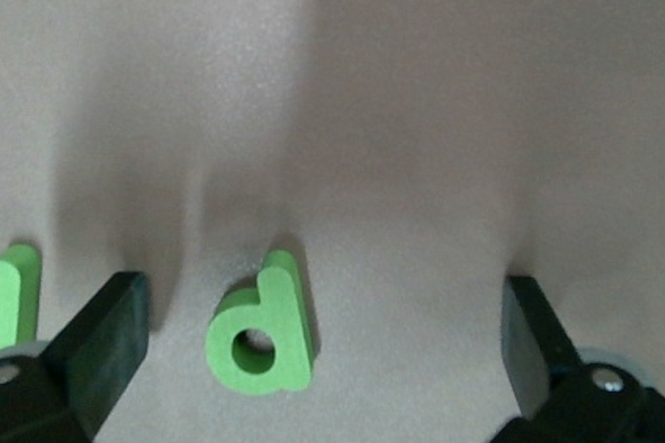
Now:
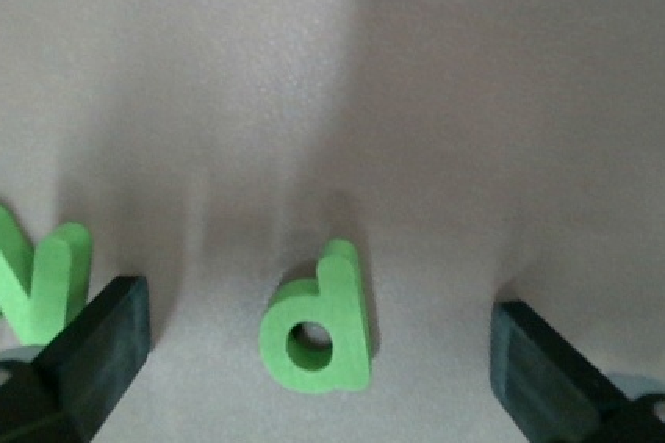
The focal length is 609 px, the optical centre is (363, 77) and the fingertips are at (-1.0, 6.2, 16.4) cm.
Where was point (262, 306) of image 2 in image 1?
[209, 315]
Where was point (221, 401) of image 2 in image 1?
[173, 406]
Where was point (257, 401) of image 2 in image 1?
[207, 404]
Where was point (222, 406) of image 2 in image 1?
[174, 410]
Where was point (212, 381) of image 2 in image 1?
[163, 387]
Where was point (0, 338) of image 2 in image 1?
out of view
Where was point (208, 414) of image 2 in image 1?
[161, 418]
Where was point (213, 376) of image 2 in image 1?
[164, 383]
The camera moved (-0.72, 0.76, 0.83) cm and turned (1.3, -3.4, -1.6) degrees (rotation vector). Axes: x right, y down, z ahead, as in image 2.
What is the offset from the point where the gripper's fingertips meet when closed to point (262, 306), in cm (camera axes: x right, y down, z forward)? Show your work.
Match in image 1: (209, 315)
Lens distortion: small
Corrected for the turn = (209, 315) rotated by (-1.3, 3.4, 1.6) degrees = (239, 324)
Shift in x = 239 - 262 = -23 px
Pixels from centre = 239 - 363 = -124 px
Depth = (focal length * move right - pixels from centre * move ahead) / shift = (609 * (-0.72) - (-124) * 0.83) / (-23) = (-438.48 - (-102.92)) / (-23) = -335.56 / (-23) = 14.6 cm
Right of the camera = (x - centre x) * depth / focal length = (262 - 363) * 14.6 / 609 = -2.4 cm
Down from the camera = (y - centre y) * depth / focal length = (306 - 77) * 14.6 / 609 = 5.5 cm
From the fingertips = (right, down, depth) - fingertips = (-2.4, 5.5, 14.6) - (-1.0, 6.2, 16.4) = (-1.4, -0.7, -1.8) cm
Between the fingers? yes
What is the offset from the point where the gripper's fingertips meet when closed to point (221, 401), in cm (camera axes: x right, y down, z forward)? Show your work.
Match in image 1: (173, 406)
Lens distortion: small
Corrected for the turn = (173, 406) rotated by (-1.3, 3.4, 1.6) degrees = (201, 413)
Shift in x = 201 - 221 = -20 px
Pixels from centre = 201 - 363 = -162 px
Depth = (focal length * move right - pixels from centre * move ahead) / shift = (609 * (-0.72) - (-162) * 0.83) / (-20) = (-438.48 - (-134.46)) / (-20) = -304.02 / (-20) = 15.2 cm
Right of the camera = (x - centre x) * depth / focal length = (221 - 363) * 15.2 / 609 = -3.5 cm
Down from the camera = (y - centre y) * depth / focal length = (401 - 77) * 15.2 / 609 = 8.1 cm
From the fingertips = (right, down, depth) - fingertips = (-3.5, 8.1, 15.2) - (-1.0, 6.2, 16.4) = (-2.5, 1.9, -1.2) cm
Between the fingers? maybe
